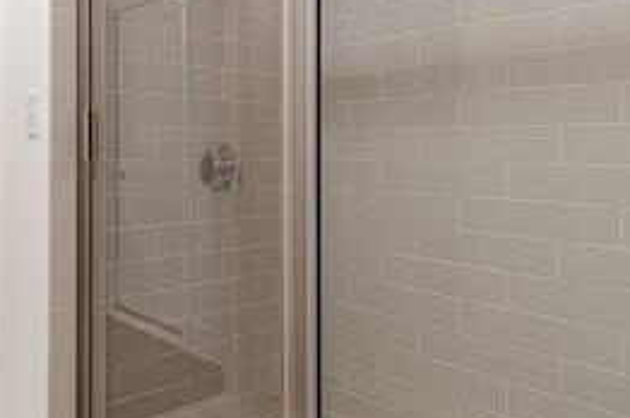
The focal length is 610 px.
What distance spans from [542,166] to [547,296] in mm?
341

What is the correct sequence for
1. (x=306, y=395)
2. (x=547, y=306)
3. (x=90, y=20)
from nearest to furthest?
(x=306, y=395), (x=90, y=20), (x=547, y=306)

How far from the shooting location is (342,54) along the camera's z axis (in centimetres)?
144

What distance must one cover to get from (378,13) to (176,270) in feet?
3.08

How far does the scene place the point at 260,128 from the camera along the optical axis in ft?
4.28

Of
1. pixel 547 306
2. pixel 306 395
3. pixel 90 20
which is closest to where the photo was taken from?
pixel 306 395

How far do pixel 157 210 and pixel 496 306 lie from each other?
38.7 inches

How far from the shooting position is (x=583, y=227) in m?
1.72

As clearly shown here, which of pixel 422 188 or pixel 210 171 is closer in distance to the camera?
pixel 210 171

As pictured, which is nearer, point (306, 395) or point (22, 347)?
point (306, 395)

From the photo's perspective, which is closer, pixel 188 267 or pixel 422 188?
pixel 188 267

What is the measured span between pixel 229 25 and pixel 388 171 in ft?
2.23

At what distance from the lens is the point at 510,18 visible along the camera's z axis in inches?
69.0

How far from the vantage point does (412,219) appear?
1.93 meters

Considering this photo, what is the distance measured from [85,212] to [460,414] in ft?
4.00

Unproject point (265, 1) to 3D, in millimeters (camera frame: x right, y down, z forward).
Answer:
(-113, -447, 1268)

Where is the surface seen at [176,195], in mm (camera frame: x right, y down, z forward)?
(-376, -37, 1569)

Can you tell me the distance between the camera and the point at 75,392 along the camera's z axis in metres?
1.57

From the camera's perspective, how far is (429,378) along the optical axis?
1.97 m

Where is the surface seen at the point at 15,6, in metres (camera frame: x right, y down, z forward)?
(-0.87, -0.59, 1.57)

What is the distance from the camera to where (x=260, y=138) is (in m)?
1.31

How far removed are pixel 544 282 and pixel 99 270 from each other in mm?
1179

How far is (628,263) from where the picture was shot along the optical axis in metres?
1.67
